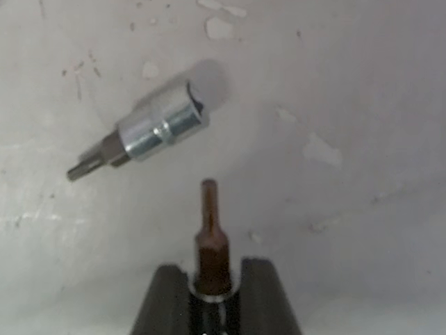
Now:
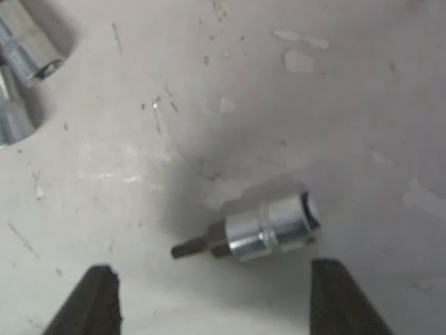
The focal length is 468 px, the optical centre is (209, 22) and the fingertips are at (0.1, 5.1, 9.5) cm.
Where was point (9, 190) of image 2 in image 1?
out of view
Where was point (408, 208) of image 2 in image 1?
[307, 159]
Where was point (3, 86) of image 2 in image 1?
out of view
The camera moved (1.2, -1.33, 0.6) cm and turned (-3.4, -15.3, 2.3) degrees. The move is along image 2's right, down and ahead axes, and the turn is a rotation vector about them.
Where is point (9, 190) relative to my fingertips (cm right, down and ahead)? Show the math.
Match in image 1: out of view, so can't triangulate
Depth by eye ≈ 12.5 cm
Right of the camera ≈ -5.4 cm
Down from the camera ≈ 4.2 cm
From the fingertips = (right, down, depth) - fingertips = (-5.4, 4.2, 12.5) - (0.1, 5.1, 9.5) = (-5.5, -0.9, 3.0) cm
Would the fingertips close on that exact spot? no
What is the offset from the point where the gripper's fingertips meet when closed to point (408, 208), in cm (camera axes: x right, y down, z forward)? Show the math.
Match in image 1: (307, 159)
Lens distortion: small
Corrected for the turn = (307, 159) rotated by (3.4, 15.3, -2.3) degrees = (451, 134)
Shift in y = 134 - 208 = -74 px
Pixels from centre = 134 - 22 = 112 px
Depth = (focal length · move down - pixels from centre · move ahead) / shift = (468 · (-1.33) - 112 · 0.6) / (-74) = (-622.44 - 67.2) / (-74) = -689.64 / (-74) = 9.3 cm
Right of the camera ≈ 4.0 cm
Down from the camera ≈ 3.5 cm
From the fingertips = (right, down, depth) - fingertips = (4.0, 3.5, 9.3) - (0.1, 5.1, 9.5) = (3.9, -1.6, -0.2) cm
Would the fingertips close on that exact spot? maybe
